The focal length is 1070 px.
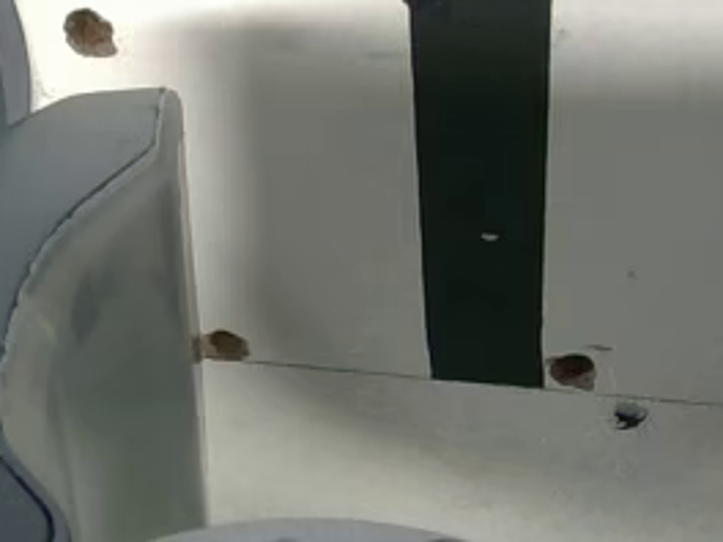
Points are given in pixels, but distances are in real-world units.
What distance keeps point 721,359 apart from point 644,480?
34 mm

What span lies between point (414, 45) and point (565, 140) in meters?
0.028

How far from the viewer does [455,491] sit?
0.227 meters

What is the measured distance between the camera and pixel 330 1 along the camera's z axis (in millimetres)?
160

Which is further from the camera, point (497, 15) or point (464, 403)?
point (464, 403)

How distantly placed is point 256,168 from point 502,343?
0.180 feet

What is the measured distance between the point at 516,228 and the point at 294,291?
0.042 meters

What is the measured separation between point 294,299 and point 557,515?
0.235 ft

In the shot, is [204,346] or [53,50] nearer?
[53,50]

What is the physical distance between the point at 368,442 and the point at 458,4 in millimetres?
98

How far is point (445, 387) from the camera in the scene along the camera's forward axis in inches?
8.22

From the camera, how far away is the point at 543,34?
0.159 meters

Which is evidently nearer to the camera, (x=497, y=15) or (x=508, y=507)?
(x=497, y=15)

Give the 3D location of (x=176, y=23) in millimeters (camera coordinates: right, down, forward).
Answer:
(-29, -39, 166)

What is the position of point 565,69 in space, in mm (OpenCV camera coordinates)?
(29, -30, 163)

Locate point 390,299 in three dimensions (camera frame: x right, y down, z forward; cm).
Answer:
(0.5, 0.5, 19.6)

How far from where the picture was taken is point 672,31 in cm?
15.7

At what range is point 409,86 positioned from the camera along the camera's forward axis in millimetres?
168

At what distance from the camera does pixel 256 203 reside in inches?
7.37

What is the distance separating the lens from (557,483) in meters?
0.220

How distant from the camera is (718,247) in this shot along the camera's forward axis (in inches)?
7.05
